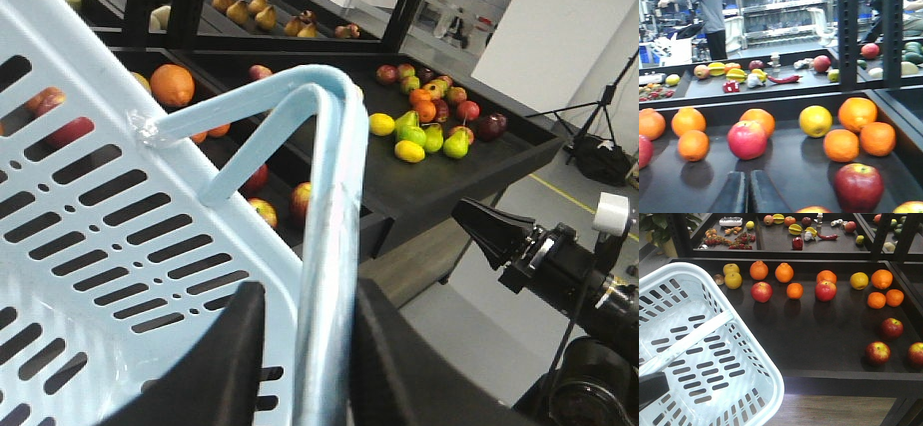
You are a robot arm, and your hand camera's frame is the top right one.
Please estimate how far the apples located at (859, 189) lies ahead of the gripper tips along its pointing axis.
33.8 centimetres
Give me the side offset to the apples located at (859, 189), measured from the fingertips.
right: 18.2 centimetres
